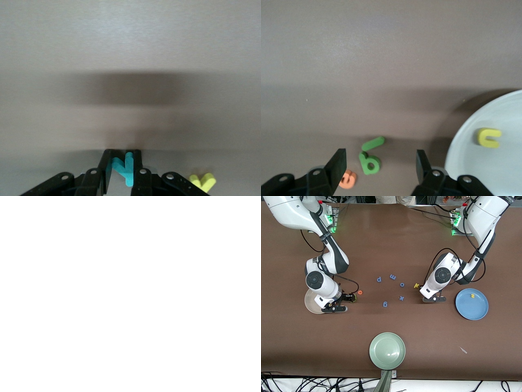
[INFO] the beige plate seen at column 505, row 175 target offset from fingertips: Right: 6.3 inches / down: 1.8 inches / forward: 1.4 inches
